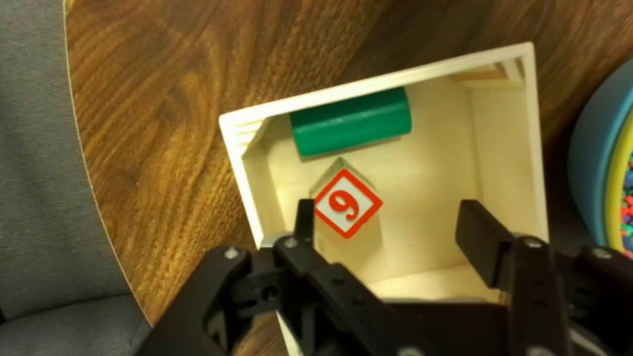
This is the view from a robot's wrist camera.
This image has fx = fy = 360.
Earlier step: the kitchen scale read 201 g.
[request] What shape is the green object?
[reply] It is a cylinder.
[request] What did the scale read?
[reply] 201 g
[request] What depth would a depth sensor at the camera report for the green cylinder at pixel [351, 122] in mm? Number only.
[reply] 184
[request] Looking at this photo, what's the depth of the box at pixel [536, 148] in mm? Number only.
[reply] 160
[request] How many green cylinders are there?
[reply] There is one green cylinder.
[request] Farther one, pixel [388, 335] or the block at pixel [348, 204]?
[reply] block at pixel [348, 204]
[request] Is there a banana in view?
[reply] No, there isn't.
